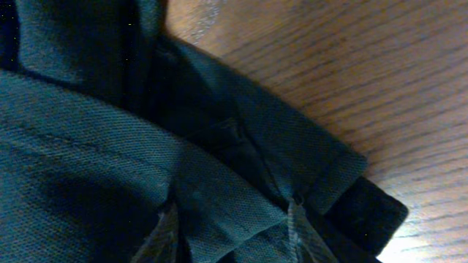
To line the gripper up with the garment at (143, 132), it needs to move 3.0 cm to the left.
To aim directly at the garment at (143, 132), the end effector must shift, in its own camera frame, up.
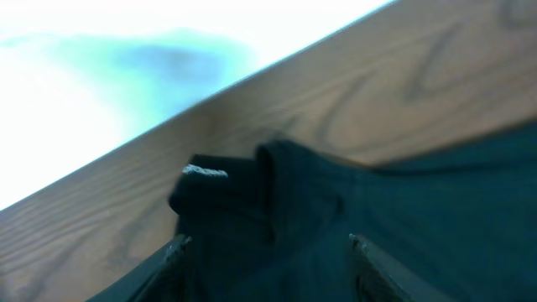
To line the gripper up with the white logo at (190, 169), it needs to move 6.8 cm to the left.
